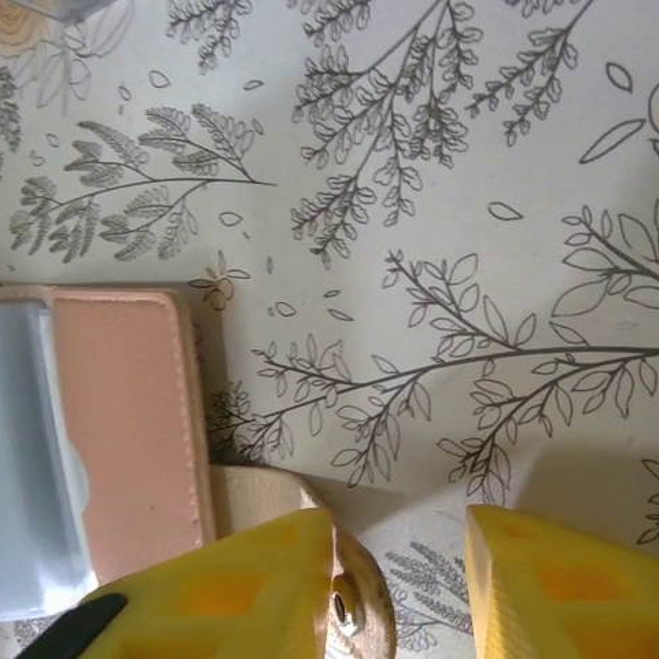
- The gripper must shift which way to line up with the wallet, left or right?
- left
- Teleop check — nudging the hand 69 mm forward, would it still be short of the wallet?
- no
